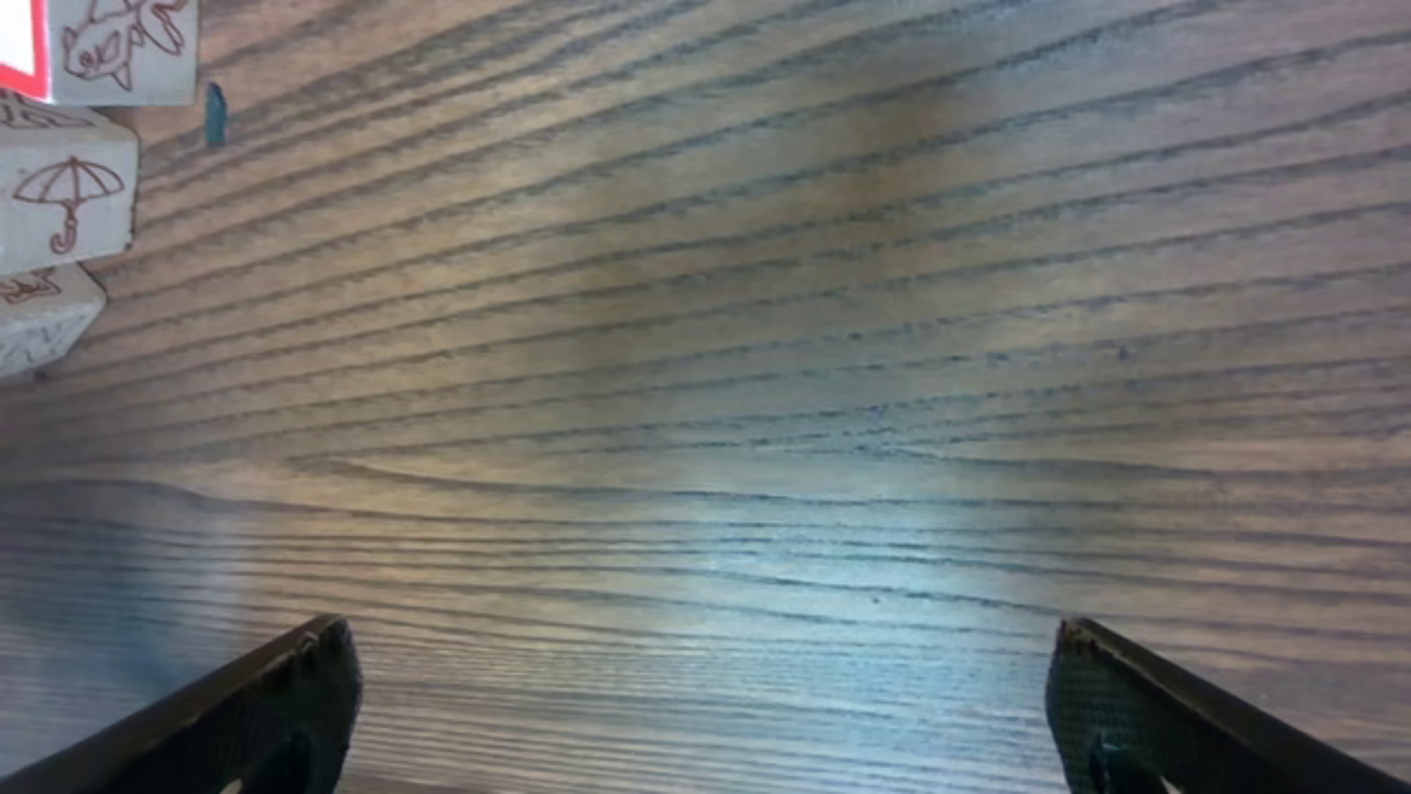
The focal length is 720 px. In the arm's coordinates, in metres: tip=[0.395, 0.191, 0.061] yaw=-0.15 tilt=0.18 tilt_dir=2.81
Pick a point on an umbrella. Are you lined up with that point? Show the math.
Umbrella: at (76, 179)
Where the gripper would land: (756, 439)
Gap right in the picture ≈ -0.143 m
Gap up in the picture ≈ 0.052 m
Picture right, in the arm's axes = (cos(yaw), sin(yaw)) = (cos(-0.15), sin(-0.15)) = (0.989, -0.149)
Picture up, in the arm's axes = (-sin(yaw), cos(yaw)) = (0.149, 0.989)
Move = gap right × picture right + gap up × picture up = -0.143 × (0.989, -0.149) + 0.052 × (0.149, 0.989) = (-0.134, 0.073) m
Target = tip + move = (0.395, 0.191) + (-0.134, 0.073) = (0.261, 0.264) m
Distance to move = √((-0.134)² + 0.073²) = 0.153 m
Lined up (within 0.02 m)? 0.153 ≥ 0.02, so no
